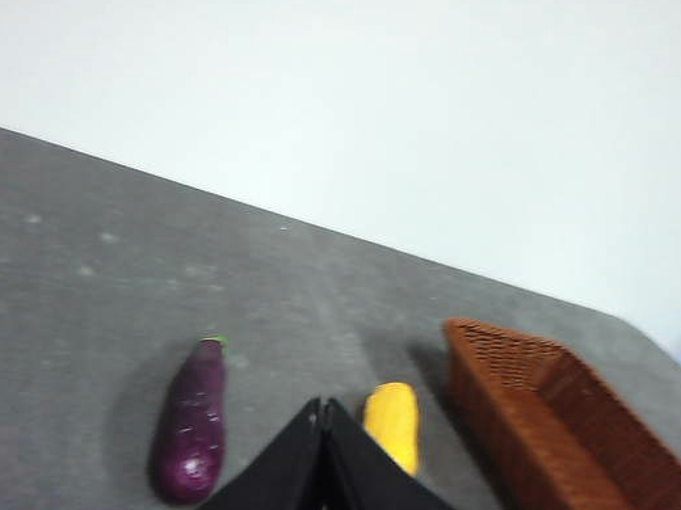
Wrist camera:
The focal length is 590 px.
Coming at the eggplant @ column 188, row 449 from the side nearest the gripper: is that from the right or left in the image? right
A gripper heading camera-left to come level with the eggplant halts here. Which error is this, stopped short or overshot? stopped short
